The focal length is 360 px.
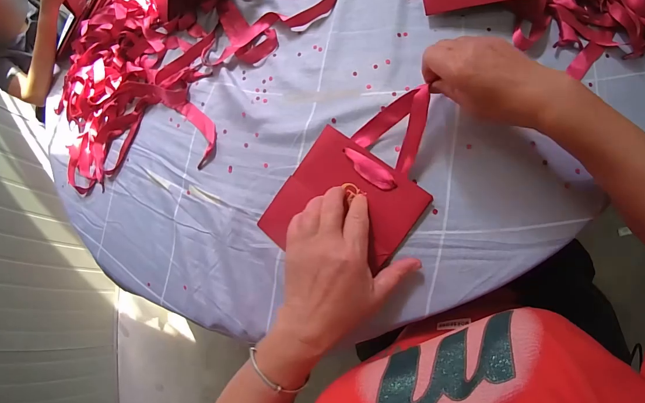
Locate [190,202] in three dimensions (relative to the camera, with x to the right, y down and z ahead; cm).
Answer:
(-17.1, 0.4, 44.6)

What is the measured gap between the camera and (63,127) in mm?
611

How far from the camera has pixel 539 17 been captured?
0.331 m

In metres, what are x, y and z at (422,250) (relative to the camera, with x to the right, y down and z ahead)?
(0.097, 0.049, 0.343)

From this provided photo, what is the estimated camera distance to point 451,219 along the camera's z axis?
0.341m

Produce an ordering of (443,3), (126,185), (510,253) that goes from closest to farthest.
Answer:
(510,253) → (443,3) → (126,185)

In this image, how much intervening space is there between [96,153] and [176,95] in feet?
0.644

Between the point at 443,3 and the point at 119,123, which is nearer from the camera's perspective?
the point at 443,3

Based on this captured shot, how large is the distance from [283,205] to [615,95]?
39.9cm

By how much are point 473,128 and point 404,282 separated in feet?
0.563

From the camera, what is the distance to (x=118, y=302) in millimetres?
1630

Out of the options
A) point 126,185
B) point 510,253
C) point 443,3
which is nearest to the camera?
point 510,253

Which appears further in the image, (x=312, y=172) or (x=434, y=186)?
(x=312, y=172)

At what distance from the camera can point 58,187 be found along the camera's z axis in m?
0.567

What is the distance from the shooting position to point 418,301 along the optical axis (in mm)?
340

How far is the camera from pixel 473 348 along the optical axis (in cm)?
25.7

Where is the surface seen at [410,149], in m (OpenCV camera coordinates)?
(0.087, -0.051, 0.346)

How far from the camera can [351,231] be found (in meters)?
0.317

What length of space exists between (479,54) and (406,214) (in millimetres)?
169

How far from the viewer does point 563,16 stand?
317 mm

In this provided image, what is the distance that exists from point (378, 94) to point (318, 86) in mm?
75

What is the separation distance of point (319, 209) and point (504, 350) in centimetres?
20.3
